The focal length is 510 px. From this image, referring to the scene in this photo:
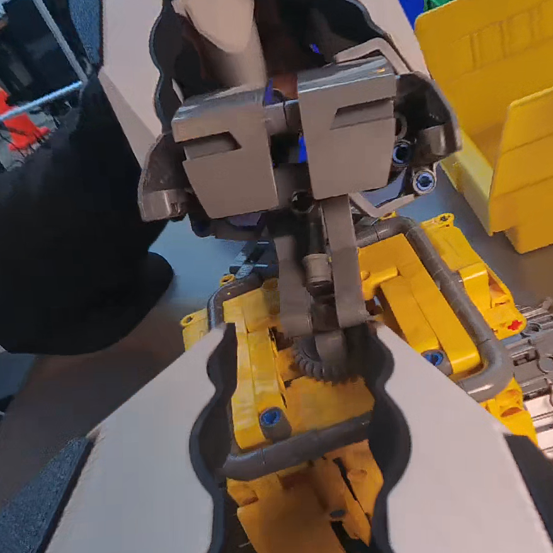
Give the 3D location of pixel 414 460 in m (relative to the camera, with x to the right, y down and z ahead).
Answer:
(0.024, 0.032, 0.082)

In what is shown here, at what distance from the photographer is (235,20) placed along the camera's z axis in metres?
0.24

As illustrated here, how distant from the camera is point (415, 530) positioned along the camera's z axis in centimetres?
6.8

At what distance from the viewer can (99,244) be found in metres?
0.41

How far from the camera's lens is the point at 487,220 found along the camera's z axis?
31.4 centimetres

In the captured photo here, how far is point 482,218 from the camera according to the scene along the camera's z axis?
0.32 m

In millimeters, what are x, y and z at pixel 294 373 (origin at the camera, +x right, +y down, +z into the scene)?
(6, 31, 154)

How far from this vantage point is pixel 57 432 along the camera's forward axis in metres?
0.37

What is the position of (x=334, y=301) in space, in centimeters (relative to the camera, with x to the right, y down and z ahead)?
(1.7, 0.8, 14.6)

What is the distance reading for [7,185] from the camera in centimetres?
41.3

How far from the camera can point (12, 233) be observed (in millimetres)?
406

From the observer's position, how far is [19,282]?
16.37 inches
